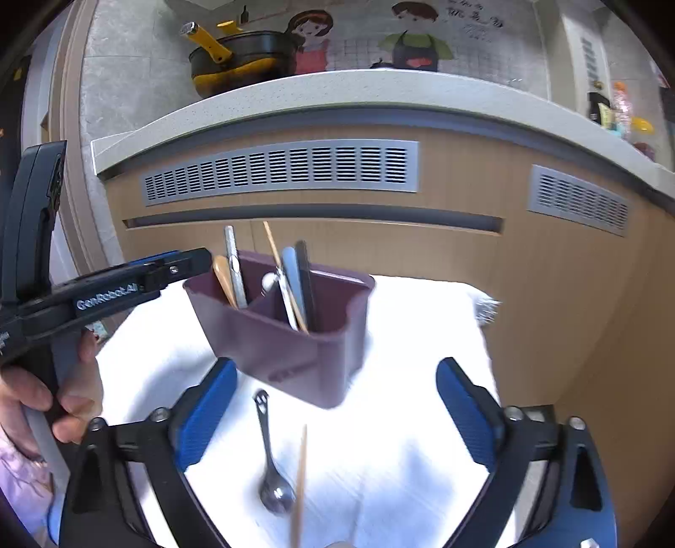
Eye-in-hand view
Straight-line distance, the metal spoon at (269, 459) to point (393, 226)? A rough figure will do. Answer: I'd say 36 centimetres.
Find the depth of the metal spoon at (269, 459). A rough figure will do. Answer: Depth: 18 centimetres.
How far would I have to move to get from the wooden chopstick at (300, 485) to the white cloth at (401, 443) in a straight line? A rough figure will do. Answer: Roughly 10 centimetres.
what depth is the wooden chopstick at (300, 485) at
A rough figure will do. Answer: About 17 centimetres from the camera.
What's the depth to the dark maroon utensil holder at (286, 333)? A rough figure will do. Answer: About 19 centimetres from the camera.
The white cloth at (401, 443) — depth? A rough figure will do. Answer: Maybe 20 centimetres.
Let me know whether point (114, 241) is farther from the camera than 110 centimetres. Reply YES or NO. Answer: NO
